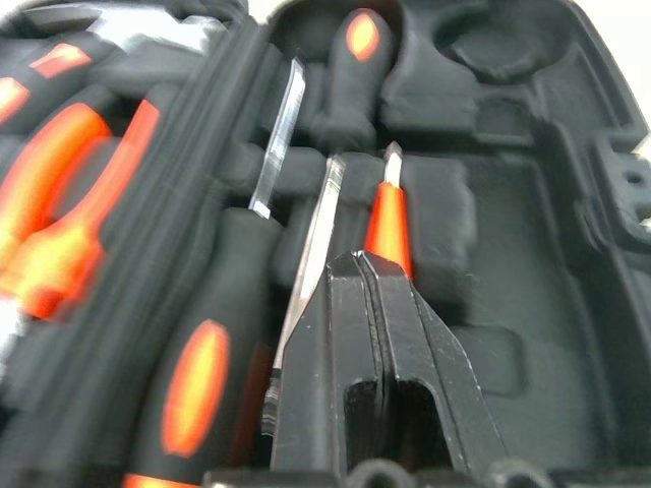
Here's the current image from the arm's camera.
Question: Depth reading at the slim orange tester screwdriver near x=389, y=218?
[a] 2.6 cm [b] 11.8 cm [c] 5.5 cm
Answer: [b]

Question: What is the Euclidean distance between the slim orange tester screwdriver near x=389, y=218 and point x=91, y=258?
[a] 8.8 cm [b] 4.1 cm [c] 18.7 cm
Answer: [a]

Question: Point x=444, y=23 is how far from the camera?
[a] 33.0 cm [b] 5.7 cm [c] 18.4 cm [d] 10.3 cm
Answer: [c]

Question: Is point x=558, y=345 less than 30 cm away from where the picture was taken?
[a] No [b] Yes
Answer: [b]

Question: What's the distance to point x=91, y=258 from the camera position?
[a] 8.0 cm [b] 11.6 cm
Answer: [b]

